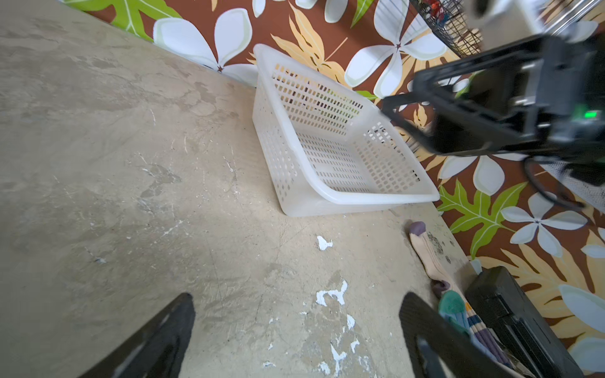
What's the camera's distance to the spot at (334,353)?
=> 233 mm.
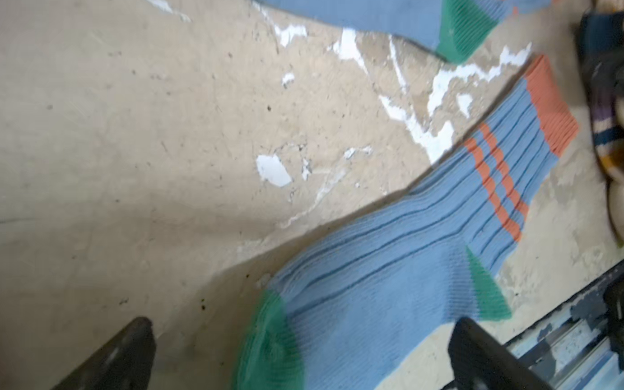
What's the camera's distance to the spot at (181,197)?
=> 112 mm.
